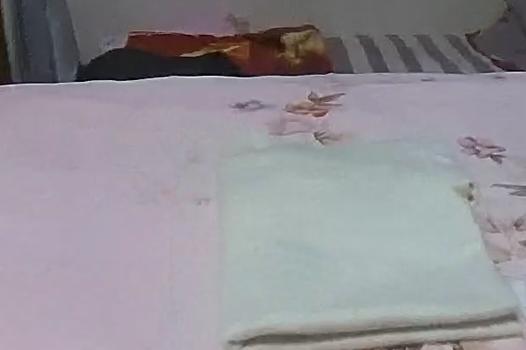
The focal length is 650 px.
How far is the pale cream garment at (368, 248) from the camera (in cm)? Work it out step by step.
Actual size ≈ 17.7 cm
Edges: (220, 251), (486, 246)
Apparent size = √((486 − 220)² + (251 − 246)²) = 266 px
Distance = focal length × actual size / apparent size = 650 × 17.7 / 266 = 43.3 cm
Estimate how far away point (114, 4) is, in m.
2.038
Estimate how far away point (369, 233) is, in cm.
43.7
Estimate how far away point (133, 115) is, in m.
0.715
